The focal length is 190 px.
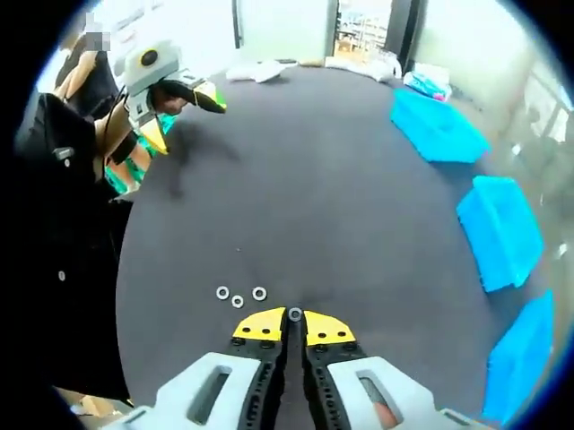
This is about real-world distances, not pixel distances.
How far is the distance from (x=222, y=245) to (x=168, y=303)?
0.228ft

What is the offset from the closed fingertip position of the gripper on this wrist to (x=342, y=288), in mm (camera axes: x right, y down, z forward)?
(22, -7, 0)

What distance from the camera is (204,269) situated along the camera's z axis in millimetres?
132

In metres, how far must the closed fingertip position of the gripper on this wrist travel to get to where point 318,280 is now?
0.014

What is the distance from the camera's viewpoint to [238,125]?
225 millimetres

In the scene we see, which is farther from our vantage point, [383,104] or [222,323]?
[383,104]

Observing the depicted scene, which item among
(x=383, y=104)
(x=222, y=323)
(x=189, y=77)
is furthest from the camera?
(x=383, y=104)

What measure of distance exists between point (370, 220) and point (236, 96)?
314 mm

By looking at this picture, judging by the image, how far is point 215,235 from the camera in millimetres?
147

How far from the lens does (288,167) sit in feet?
0.606

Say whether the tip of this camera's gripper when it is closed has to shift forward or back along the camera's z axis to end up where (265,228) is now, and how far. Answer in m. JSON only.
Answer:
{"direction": "forward", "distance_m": 0.023}

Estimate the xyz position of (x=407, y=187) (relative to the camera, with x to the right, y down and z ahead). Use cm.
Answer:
(12.0, -3.6, 17.7)

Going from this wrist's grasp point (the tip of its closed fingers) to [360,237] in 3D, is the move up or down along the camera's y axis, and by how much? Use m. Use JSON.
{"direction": "up", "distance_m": 0.041}

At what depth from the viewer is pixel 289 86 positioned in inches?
11.79

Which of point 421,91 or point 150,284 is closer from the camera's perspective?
point 150,284

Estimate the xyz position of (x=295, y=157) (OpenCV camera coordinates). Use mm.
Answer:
(0, -67, 192)

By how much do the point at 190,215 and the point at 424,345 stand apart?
0.760 feet

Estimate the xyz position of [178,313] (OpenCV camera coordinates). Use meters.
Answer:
(-0.090, 0.072, 0.113)

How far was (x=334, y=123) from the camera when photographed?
23.0 centimetres

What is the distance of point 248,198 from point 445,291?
0.650 ft

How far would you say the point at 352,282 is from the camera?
12.9 cm

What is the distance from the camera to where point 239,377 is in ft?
0.145

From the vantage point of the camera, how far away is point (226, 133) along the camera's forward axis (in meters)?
0.216

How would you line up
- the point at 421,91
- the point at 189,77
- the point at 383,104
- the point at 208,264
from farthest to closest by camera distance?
the point at 421,91 > the point at 383,104 > the point at 189,77 > the point at 208,264

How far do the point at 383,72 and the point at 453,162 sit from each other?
311mm

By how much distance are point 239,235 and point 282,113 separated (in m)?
0.192
